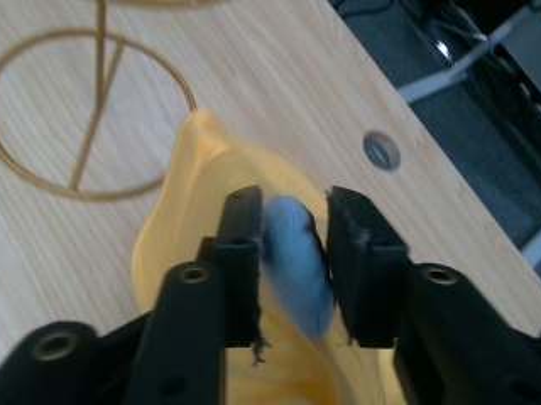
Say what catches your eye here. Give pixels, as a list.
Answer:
- round base ring (85, 118)
- cap (191, 184)

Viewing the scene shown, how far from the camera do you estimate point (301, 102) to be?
0.384 meters

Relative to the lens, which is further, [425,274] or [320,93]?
[320,93]

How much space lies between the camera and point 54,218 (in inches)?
9.76

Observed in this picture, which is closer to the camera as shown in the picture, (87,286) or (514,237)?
(87,286)

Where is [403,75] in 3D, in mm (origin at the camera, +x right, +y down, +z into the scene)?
(545, -526, 1525)

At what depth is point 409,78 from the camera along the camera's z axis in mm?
1533

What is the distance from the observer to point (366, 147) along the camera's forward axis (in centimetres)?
39.6

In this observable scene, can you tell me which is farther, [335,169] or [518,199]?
[518,199]

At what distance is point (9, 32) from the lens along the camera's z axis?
283mm

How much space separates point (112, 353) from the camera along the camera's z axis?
2.45 inches

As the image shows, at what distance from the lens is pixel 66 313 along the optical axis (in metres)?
0.231

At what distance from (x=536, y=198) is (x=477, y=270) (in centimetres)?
148.6

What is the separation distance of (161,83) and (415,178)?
28.0cm

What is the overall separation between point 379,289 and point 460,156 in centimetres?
158.6

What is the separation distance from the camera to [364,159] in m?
0.388

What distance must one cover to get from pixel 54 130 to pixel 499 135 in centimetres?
181.2

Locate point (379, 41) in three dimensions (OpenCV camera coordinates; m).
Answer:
(0.456, -0.676, 1.547)
